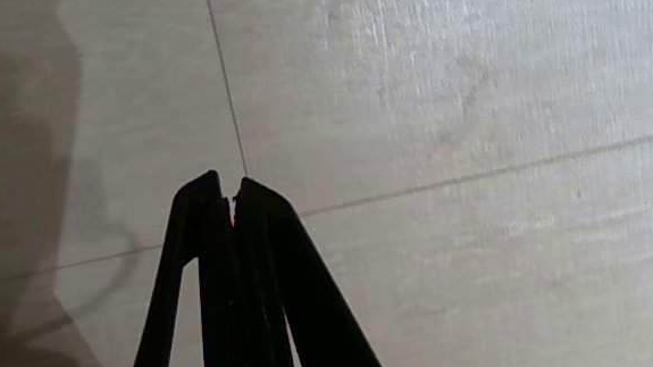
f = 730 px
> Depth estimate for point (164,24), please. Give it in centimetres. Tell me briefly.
That's 48.4 cm.
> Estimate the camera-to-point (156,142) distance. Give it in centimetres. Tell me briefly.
Depth: 49.7 cm.
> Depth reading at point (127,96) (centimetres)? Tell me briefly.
Depth: 48.9 cm.
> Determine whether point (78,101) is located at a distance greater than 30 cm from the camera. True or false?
true
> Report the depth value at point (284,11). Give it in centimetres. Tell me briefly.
Estimated at 49.5 cm.
